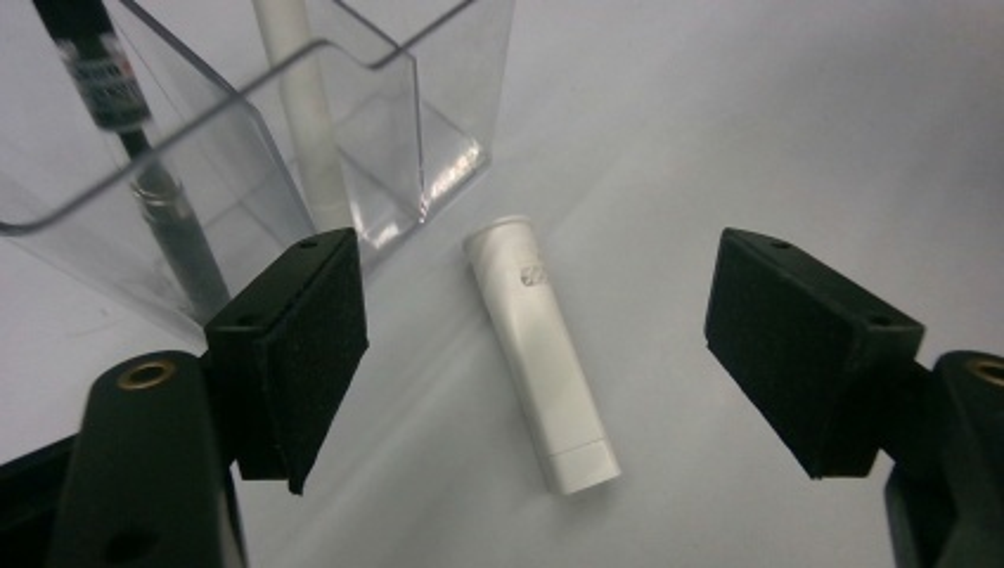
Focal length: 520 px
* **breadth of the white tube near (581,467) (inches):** 0.8
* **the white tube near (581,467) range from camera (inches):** 6.0
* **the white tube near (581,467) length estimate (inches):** 3.5
